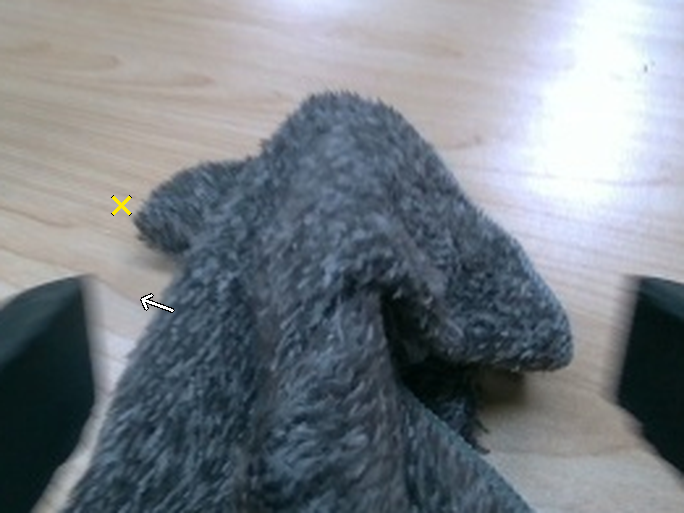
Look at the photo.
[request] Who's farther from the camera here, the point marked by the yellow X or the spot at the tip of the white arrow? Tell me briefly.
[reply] The point marked by the yellow X, by depth.
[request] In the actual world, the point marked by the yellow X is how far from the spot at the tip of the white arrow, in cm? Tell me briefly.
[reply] Roughly 4.5 cm.
